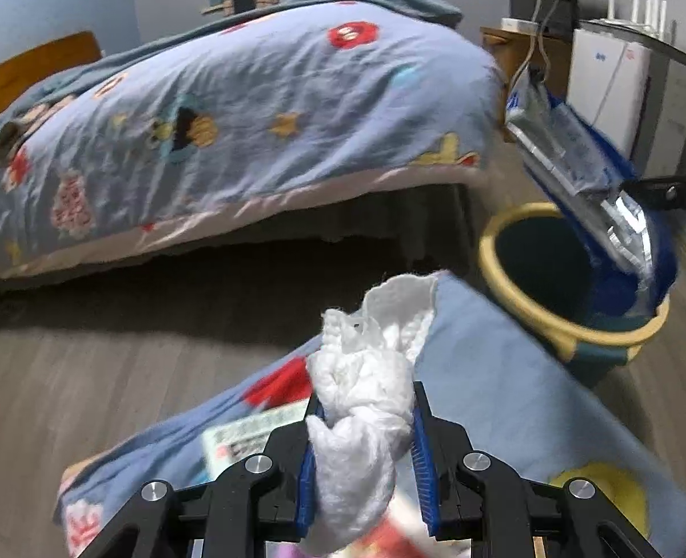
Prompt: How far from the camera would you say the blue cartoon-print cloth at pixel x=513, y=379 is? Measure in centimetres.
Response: It's about 28.7 cm away.

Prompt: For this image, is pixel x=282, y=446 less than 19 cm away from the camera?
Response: Yes.

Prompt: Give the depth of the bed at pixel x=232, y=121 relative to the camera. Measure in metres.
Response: I'd estimate 0.495 m.

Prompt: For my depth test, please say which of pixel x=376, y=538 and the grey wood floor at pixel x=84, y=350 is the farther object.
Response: It's the grey wood floor at pixel x=84, y=350.

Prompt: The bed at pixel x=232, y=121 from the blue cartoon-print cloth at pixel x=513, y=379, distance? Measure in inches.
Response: approx 20.3 in

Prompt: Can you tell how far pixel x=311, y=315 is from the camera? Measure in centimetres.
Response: It's roughly 69.8 cm from the lens.

